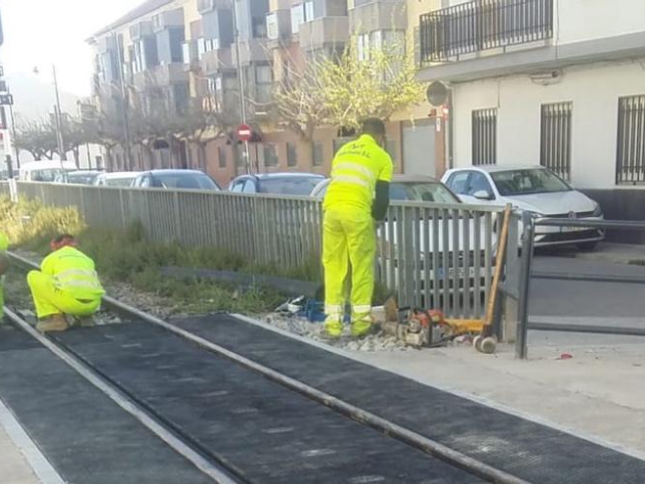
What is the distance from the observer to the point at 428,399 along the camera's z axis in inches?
196

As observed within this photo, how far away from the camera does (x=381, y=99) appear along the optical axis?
85.8ft

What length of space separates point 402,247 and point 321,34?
27.4m

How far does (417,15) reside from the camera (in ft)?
90.9

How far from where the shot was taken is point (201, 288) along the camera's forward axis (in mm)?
9445

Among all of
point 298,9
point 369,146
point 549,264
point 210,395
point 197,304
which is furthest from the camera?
point 298,9

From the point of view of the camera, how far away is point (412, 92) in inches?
1019

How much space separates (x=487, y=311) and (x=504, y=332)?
32cm

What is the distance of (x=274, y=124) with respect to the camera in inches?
1408

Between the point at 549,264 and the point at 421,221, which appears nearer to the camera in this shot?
the point at 421,221

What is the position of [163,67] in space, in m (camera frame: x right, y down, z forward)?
(-11.02, -12.09, 50.14)

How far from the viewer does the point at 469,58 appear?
1744 cm

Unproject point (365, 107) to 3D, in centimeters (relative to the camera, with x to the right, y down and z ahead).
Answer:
(157, -498, 2638)

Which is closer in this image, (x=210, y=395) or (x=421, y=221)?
(x=210, y=395)

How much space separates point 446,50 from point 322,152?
1710 cm

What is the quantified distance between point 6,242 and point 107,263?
3.68 metres

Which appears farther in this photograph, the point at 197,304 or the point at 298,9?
the point at 298,9

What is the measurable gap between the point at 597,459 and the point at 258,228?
257 inches

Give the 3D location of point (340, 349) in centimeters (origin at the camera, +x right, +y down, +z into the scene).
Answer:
(17, 98, 650)

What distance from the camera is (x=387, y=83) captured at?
2656 centimetres

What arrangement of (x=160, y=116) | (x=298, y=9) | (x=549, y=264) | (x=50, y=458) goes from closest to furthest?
(x=50, y=458)
(x=549, y=264)
(x=298, y=9)
(x=160, y=116)

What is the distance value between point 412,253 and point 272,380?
87.1 inches

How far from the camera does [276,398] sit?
17.2ft
